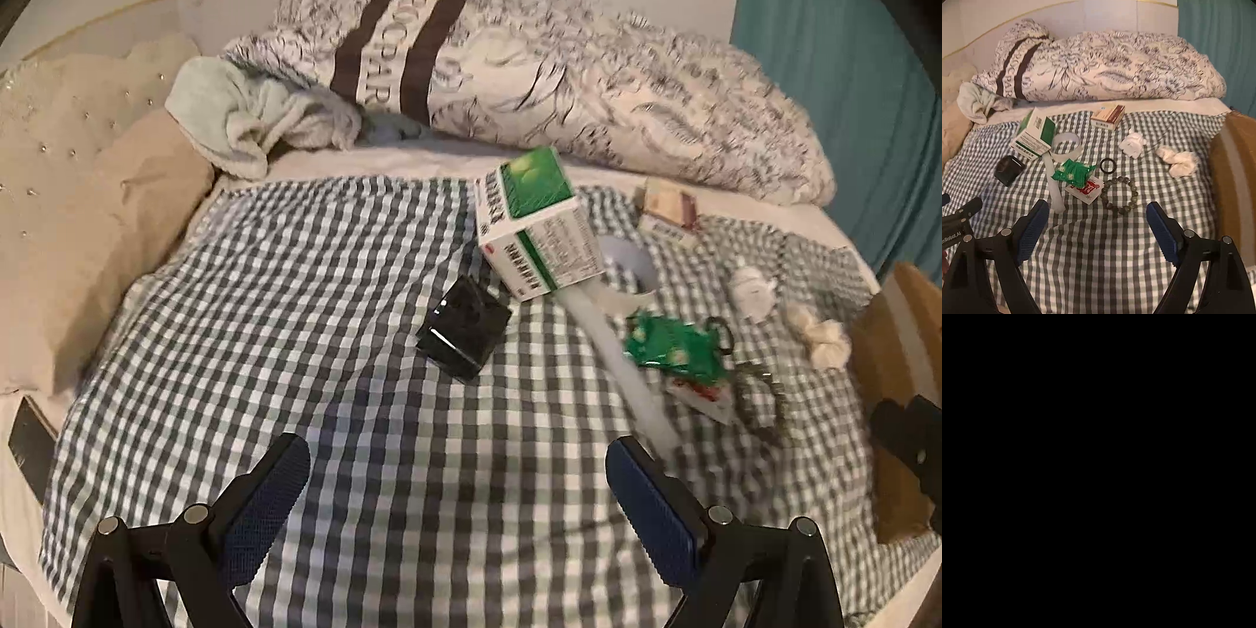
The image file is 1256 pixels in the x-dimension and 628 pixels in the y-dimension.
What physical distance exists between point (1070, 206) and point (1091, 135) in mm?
202

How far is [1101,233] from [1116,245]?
1.29 inches

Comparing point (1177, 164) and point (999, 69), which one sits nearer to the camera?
point (1177, 164)

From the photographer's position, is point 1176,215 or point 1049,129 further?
point 1049,129

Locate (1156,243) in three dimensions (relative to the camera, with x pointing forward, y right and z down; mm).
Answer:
(204, 95, 141)

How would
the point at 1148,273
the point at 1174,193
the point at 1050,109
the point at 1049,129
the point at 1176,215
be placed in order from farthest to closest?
the point at 1050,109 > the point at 1049,129 > the point at 1174,193 > the point at 1176,215 > the point at 1148,273

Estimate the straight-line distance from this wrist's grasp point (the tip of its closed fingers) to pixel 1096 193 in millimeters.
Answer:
151

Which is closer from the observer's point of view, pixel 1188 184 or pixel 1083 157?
pixel 1188 184

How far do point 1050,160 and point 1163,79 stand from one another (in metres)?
0.47

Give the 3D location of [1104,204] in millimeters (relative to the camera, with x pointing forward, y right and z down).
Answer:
(261, 9, 86)

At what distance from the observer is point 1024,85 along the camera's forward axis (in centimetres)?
43.6

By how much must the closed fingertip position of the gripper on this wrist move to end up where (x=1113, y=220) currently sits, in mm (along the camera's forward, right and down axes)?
(112, 24, 67)

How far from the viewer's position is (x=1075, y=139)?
1.249 feet

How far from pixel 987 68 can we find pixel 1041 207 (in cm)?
76.8

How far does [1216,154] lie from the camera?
0.24 metres

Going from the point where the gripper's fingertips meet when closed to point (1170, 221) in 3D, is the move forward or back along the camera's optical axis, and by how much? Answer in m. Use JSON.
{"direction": "back", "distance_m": 0.046}

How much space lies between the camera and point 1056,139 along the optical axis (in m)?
0.38

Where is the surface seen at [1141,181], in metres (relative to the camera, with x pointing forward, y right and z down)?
(0.289, 0.085, 0.048)

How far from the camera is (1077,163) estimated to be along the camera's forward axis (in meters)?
0.31

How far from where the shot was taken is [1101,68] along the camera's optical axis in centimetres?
43.7

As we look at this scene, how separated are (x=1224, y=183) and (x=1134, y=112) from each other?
34.7 centimetres

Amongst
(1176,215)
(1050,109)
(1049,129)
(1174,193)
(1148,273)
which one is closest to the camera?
(1148,273)

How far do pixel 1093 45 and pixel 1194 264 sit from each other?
0.68 m

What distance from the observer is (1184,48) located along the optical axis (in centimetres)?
50.4

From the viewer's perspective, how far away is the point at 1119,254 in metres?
0.20

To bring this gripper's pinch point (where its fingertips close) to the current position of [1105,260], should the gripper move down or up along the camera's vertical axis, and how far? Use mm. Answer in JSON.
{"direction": "down", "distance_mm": 122}

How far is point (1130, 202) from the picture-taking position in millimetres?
260
